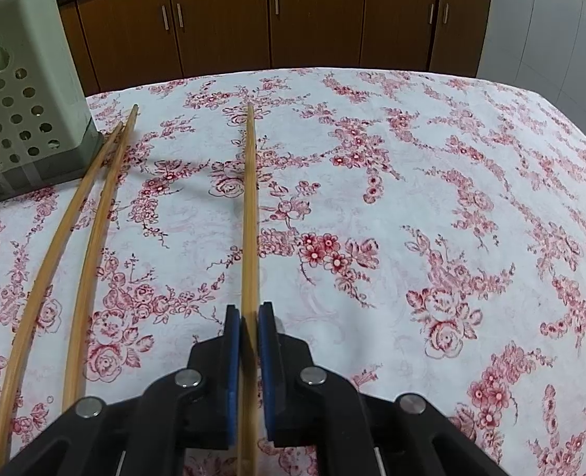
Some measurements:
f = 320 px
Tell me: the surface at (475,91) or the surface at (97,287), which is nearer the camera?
the surface at (97,287)
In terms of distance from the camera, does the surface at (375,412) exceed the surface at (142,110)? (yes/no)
no
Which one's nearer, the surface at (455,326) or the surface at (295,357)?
the surface at (295,357)
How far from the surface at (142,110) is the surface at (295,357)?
25.0 cm
